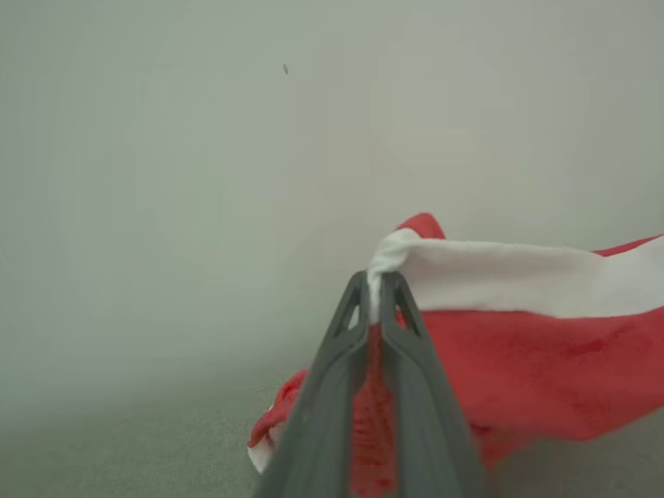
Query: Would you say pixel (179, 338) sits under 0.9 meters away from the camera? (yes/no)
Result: Yes.
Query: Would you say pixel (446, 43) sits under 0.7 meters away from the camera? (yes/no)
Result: Yes.
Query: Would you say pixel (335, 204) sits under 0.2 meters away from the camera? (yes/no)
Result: No.
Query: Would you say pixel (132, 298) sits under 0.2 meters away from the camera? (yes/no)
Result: No.
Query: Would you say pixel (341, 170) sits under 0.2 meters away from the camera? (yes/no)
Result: No.
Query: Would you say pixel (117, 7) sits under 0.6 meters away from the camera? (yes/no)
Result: Yes.
